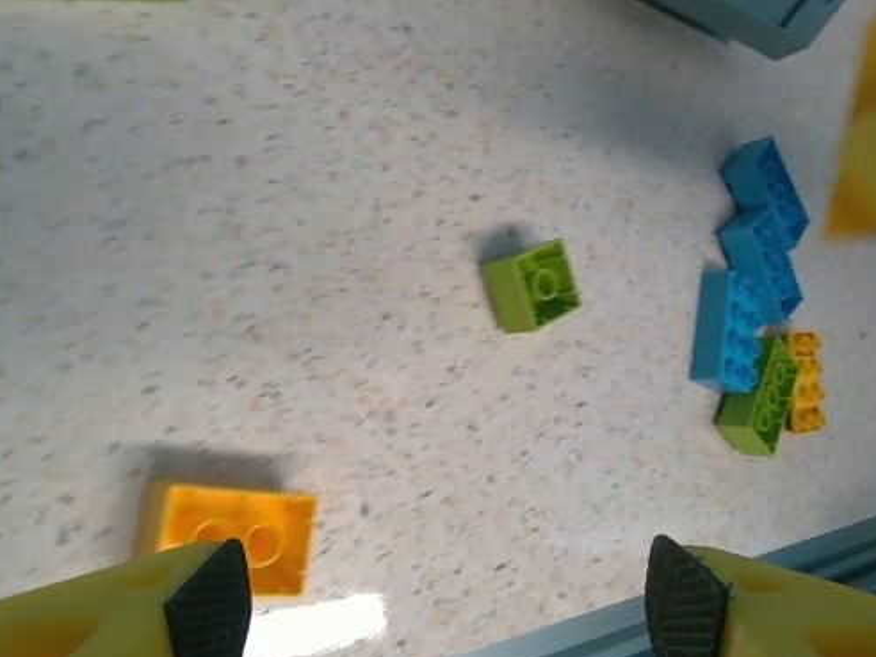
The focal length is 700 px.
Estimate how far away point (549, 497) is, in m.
0.314
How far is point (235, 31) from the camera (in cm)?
23.9
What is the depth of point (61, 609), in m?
0.069
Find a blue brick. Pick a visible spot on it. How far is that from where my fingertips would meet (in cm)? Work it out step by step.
Where the fingertips would meet: pixel (449, 579), depth ~ 9.3 cm
Blue brick: pixel (727, 348), depth ~ 37.7 cm
Ahead = object depth - fingertip depth = 37.7 - 9.3 = 28.4 cm
Right of the fingertips ~ 15.6 cm
Down from the fingertips ~ -2.2 cm
Straight-line distance = sqrt(ahead**2 + right**2 + down**2) = sqrt(28.4**2 + 15.6**2 + (-2.2)**2) = 32.5 cm
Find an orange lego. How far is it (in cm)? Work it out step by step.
Pixel: (271, 522)
Edges: (141, 531), (311, 547)
Size in pixels = sqrt((311 - 141)**2 + (547 - 531)**2) = 171 px
Real size ~ 5.1 cm
Depth = focal length * real size / size in pixels = 700 * 5.1 / 171 = 20.9 cm
